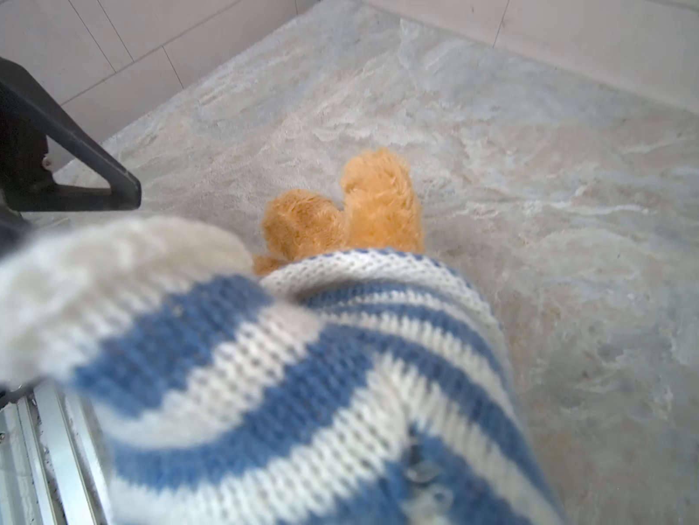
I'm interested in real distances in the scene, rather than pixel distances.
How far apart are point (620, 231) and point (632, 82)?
240 mm

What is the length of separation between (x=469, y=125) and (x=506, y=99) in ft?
0.22

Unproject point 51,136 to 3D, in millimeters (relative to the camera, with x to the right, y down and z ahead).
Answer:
(-148, -59, 133)

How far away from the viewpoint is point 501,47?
1.765 feet

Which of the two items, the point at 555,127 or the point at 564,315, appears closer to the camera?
the point at 564,315

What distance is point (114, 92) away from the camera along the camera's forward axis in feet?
1.67

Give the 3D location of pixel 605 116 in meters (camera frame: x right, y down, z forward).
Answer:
(0.312, -0.167, 0.426)

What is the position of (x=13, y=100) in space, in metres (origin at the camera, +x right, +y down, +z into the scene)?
(-0.160, -0.073, 0.126)

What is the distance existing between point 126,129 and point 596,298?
27.32 inches

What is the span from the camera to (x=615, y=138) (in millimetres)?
405

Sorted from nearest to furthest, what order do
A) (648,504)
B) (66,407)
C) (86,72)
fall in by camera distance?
1. (648,504)
2. (66,407)
3. (86,72)

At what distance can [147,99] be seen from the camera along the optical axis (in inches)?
21.80

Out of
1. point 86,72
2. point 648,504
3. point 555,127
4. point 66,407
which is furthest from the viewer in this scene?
point 86,72

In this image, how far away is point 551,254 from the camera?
0.33 metres

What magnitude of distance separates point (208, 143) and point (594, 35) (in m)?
0.55

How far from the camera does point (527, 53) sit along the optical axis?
511mm

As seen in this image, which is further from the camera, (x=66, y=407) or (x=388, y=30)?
(x=388, y=30)

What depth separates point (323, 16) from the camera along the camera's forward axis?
24.52 inches

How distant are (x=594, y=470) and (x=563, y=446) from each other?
21mm

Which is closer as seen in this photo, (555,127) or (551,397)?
(551,397)

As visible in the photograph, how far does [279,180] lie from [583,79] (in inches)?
16.99

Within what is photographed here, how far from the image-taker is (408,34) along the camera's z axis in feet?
1.84

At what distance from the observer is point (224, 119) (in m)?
0.48
